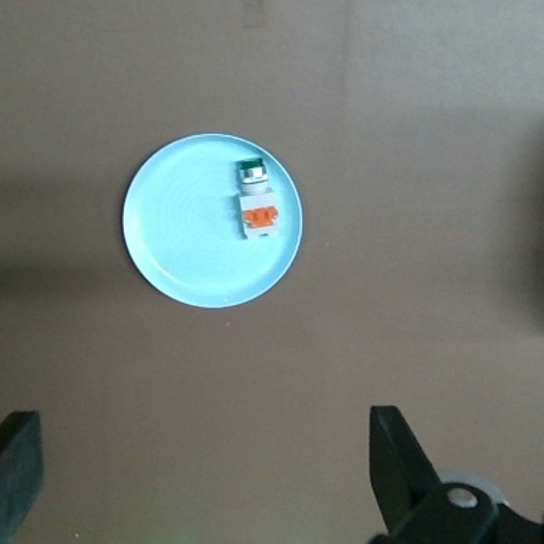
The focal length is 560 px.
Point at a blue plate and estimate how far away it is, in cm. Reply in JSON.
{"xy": [189, 246], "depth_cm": 59.2}
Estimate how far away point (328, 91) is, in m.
0.566
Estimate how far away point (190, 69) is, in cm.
55.8
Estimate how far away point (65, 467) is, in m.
0.649
